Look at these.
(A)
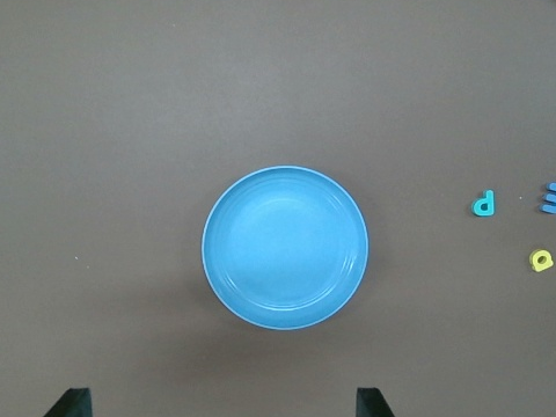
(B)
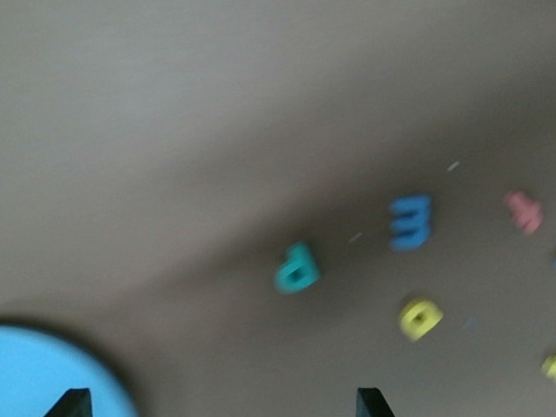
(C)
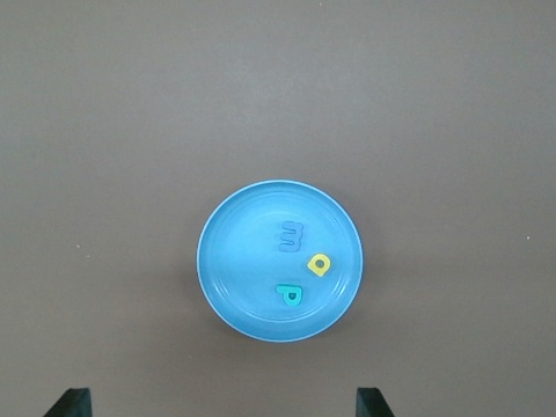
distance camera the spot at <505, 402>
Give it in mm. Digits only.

575

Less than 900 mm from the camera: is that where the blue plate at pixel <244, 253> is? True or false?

True.

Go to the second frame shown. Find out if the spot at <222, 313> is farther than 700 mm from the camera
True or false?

False.

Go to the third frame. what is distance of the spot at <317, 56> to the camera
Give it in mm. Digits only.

537

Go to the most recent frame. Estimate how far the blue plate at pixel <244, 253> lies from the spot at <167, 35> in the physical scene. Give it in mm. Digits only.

277

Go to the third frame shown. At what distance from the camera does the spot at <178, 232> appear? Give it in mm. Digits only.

556

